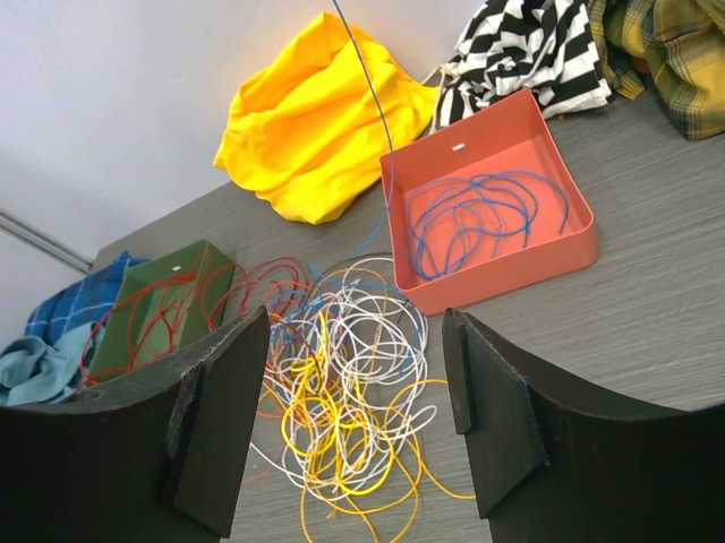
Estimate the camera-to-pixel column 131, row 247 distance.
Around 89.6 cm.

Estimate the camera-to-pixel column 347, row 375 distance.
Around 46.2 cm.

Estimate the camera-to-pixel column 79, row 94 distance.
Around 68.1 cm.

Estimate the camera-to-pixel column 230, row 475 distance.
Around 11.1 cm.

